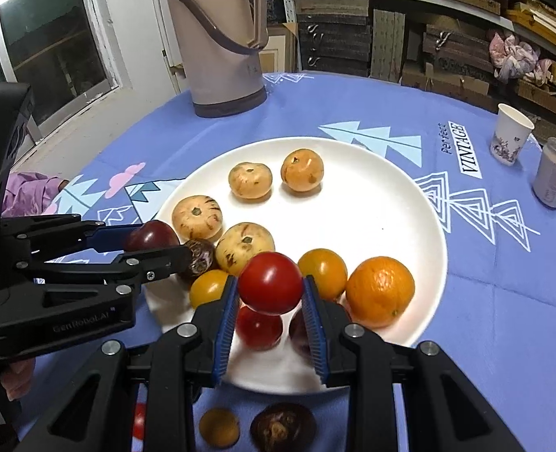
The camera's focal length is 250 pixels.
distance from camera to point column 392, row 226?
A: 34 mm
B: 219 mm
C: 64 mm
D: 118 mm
B
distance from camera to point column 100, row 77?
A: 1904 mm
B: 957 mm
B
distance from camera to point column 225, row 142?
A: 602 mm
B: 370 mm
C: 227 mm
B
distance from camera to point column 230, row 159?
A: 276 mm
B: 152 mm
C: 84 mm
A
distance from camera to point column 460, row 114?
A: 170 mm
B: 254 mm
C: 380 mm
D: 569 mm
C
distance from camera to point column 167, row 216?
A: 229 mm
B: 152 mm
A
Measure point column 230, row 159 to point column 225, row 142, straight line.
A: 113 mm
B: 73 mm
A
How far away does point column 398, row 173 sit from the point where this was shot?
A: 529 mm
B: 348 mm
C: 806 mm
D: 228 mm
D
